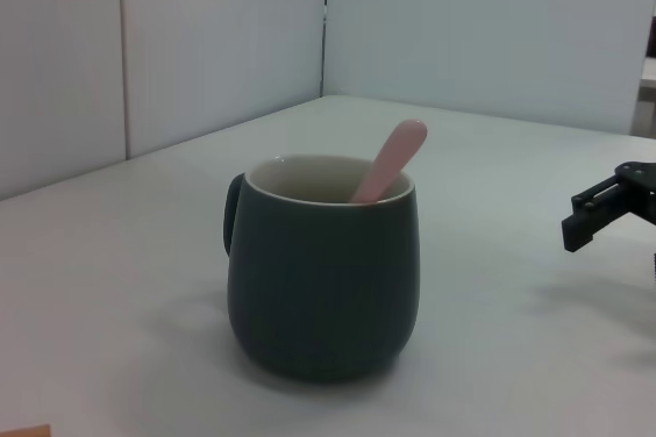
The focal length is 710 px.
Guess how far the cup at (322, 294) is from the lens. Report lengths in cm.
30.5cm

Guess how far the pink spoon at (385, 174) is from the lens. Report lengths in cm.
32.8cm

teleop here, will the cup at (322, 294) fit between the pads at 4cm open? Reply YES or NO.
NO

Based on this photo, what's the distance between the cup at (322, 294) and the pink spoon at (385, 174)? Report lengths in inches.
2.5in

